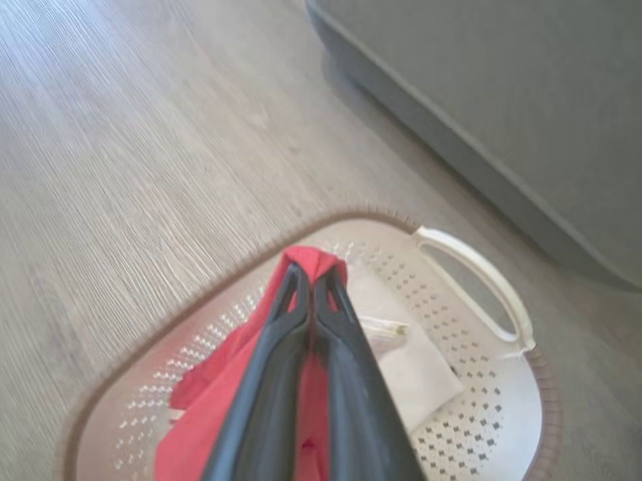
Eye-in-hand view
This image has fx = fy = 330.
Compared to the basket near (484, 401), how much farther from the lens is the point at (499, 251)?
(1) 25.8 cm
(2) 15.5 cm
(2)

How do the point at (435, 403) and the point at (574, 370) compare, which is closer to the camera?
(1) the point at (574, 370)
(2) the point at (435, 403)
(2)

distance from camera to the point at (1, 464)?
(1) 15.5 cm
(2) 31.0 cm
(2)

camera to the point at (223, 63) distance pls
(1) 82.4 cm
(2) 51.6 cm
(2)

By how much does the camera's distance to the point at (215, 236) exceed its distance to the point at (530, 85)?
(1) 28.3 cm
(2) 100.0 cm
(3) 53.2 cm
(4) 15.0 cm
(4)

